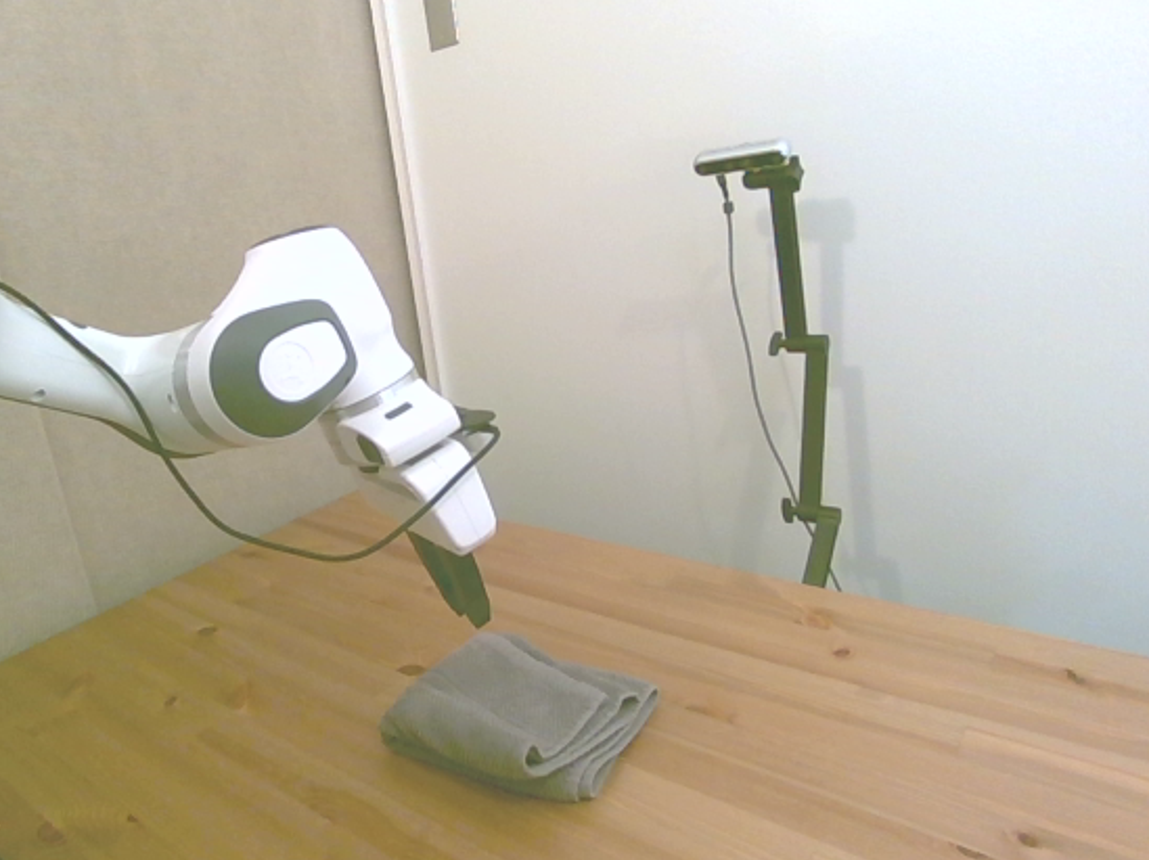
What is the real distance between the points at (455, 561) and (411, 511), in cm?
5.8
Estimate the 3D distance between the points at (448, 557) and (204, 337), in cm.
26.0
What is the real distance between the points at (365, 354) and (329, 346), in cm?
4.7
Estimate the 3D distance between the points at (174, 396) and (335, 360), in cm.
11.1
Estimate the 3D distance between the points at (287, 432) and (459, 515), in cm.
13.4
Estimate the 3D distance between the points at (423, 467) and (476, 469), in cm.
3.8
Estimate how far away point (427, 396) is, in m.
0.621
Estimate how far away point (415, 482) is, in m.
0.583
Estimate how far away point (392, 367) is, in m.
0.624
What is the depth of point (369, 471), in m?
0.652
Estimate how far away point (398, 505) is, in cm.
67.7
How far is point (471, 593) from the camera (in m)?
0.688
